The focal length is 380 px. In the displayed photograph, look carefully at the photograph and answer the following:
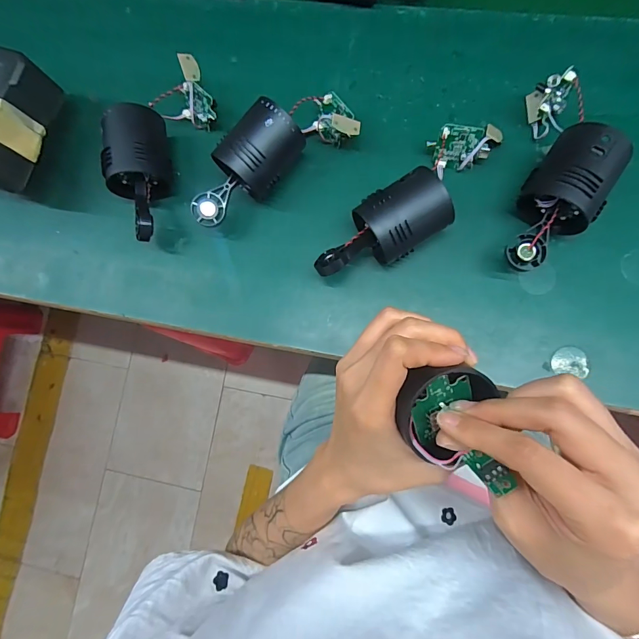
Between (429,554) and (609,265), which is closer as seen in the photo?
(429,554)

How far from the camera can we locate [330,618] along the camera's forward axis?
22.1cm

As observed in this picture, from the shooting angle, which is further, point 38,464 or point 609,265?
point 38,464

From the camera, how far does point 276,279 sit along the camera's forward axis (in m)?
0.359

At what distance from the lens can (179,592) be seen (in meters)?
0.286

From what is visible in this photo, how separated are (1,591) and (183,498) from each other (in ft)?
1.954

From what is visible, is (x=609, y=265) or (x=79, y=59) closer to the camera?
(x=609, y=265)

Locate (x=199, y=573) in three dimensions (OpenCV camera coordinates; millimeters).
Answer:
(-95, 201, 303)

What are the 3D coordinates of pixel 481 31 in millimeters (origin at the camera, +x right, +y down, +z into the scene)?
(154, -275, 366)

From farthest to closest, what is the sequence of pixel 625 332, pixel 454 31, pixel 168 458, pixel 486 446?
pixel 168 458 > pixel 454 31 > pixel 625 332 > pixel 486 446

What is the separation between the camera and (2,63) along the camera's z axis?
33.7 cm

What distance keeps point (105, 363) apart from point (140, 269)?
3.070ft

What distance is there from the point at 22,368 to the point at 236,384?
702 millimetres

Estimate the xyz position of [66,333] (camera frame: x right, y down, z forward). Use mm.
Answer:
(-810, 45, 1228)

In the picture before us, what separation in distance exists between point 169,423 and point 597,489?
1.149 metres

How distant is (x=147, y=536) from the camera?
3.526ft

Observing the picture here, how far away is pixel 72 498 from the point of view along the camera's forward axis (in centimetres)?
111.4

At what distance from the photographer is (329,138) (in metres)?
0.358

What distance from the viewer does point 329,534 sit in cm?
28.5

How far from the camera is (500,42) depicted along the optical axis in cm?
36.3

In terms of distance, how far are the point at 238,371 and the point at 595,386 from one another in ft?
3.025

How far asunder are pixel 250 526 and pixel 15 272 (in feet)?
1.124

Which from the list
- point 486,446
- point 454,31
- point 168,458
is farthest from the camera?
point 168,458
